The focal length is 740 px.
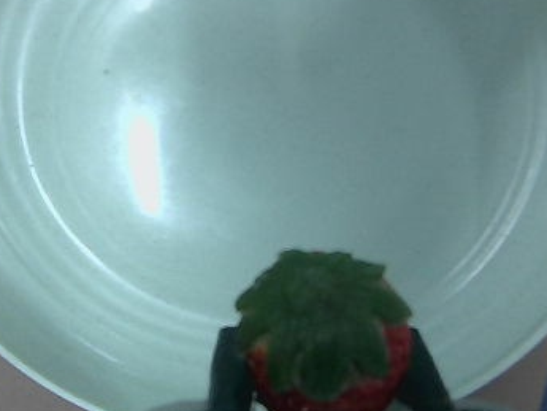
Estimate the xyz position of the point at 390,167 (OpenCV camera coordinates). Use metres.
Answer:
(0.034, -0.011, 0.216)

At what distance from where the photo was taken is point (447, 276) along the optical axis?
231 millimetres

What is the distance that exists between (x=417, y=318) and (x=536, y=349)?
53 mm

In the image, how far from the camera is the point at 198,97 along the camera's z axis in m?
0.205

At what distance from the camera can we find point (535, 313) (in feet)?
0.733

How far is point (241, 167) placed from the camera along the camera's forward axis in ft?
0.707

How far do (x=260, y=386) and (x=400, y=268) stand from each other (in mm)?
107

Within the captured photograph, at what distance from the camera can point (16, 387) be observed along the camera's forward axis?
0.263 metres

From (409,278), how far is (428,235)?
0.052 feet

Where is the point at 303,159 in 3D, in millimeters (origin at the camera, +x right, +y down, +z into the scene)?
(9, -13, 215)

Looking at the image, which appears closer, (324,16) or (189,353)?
(324,16)

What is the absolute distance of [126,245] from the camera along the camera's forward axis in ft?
0.743

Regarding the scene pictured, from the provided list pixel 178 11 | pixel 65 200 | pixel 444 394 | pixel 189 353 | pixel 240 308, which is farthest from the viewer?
pixel 189 353

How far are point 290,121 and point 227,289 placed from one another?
60 mm

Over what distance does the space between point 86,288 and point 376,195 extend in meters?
0.093

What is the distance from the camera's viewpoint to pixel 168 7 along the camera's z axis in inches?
7.56

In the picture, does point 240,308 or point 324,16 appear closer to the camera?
point 240,308

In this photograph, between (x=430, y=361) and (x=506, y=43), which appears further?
(x=506, y=43)

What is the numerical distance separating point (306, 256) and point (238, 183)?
6.8cm

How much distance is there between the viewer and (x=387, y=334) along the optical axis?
0.451ft

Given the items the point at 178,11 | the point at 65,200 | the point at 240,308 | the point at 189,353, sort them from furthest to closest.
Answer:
the point at 189,353 > the point at 65,200 > the point at 178,11 > the point at 240,308

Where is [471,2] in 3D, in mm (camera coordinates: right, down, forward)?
(51, -52, 191)

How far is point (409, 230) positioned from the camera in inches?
8.90
